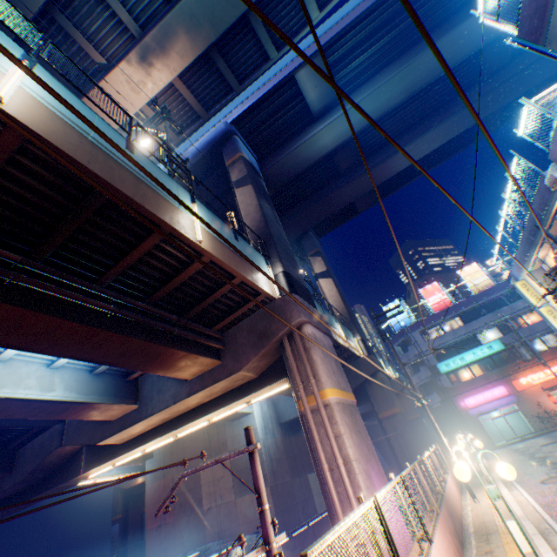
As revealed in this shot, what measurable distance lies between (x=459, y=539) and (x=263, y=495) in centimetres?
708

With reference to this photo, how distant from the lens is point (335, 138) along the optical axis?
23609mm

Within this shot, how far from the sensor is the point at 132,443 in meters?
15.2

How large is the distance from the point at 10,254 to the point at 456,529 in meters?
14.7

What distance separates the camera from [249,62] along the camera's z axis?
1827 centimetres

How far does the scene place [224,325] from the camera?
12.7 meters

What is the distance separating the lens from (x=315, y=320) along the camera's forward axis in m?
13.0

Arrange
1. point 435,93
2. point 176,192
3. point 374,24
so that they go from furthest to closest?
point 435,93 > point 374,24 > point 176,192

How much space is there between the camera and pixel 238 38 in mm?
17078

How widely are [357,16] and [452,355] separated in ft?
122

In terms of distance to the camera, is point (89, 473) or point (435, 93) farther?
point (435, 93)

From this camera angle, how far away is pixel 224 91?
1923 centimetres

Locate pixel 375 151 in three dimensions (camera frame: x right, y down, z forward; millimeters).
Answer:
(9582, -12504, 27500)

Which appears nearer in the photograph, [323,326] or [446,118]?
[323,326]

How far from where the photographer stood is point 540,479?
1298cm

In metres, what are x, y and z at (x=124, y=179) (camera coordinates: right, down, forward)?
(-3.94, -2.52, 7.11)

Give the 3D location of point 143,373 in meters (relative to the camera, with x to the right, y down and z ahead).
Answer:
(-7.34, 5.17, 15.11)

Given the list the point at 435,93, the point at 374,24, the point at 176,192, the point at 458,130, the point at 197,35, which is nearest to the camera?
the point at 176,192

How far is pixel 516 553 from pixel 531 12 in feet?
50.8

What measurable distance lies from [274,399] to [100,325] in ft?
66.2

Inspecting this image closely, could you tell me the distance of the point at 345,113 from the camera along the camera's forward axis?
3.27m

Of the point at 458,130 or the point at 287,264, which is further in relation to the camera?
the point at 458,130

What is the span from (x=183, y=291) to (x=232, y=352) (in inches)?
144
